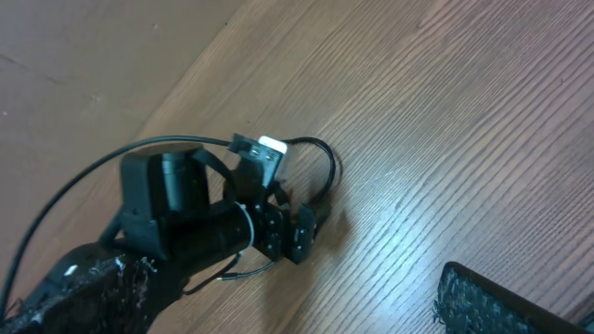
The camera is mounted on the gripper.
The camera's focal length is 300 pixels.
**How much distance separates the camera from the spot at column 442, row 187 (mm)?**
379 mm.

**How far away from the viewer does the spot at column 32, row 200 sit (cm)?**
67.2 cm.

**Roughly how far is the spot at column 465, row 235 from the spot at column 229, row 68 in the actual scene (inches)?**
20.3 in.

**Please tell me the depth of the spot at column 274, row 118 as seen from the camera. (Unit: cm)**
53.3 cm.

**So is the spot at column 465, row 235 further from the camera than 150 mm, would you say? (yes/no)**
Yes.

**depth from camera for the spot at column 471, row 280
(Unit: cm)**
7.8 cm.

